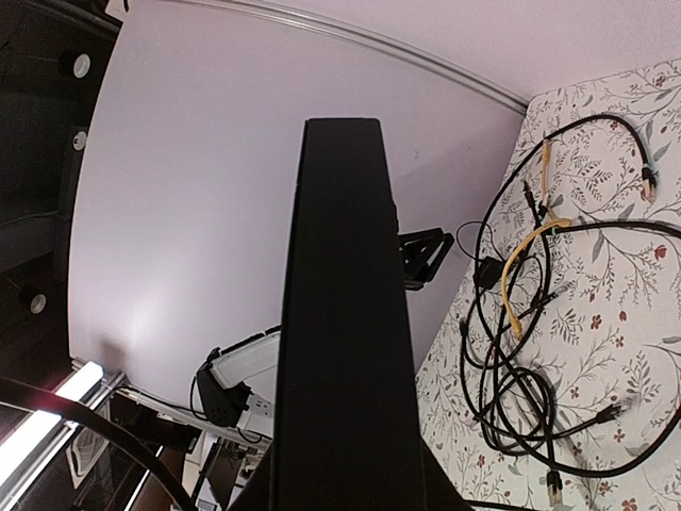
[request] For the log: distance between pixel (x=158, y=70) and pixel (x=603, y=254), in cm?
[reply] 87.2 centimeters
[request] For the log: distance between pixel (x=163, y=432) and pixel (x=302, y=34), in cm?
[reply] 111.9 centimeters
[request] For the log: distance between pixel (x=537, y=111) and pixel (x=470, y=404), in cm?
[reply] 53.8 centimeters
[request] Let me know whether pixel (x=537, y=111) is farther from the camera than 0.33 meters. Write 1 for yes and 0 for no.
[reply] 1
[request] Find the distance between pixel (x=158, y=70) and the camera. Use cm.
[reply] 65.9 centimeters
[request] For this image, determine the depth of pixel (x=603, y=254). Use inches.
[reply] 13.4 inches
